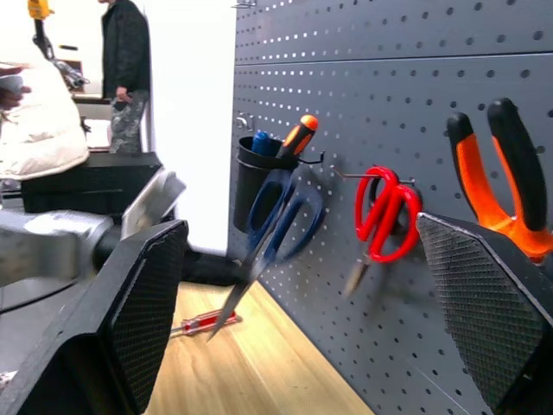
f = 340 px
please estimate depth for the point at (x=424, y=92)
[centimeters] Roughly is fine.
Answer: roughly 30 cm
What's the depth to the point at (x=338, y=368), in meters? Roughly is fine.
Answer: roughly 0.48 m
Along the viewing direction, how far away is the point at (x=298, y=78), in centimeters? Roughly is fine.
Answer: roughly 48 cm
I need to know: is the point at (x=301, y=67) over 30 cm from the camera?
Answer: yes
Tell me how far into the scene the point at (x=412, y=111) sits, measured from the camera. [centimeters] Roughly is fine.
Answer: roughly 31 cm
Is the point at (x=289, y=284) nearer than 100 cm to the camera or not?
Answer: yes
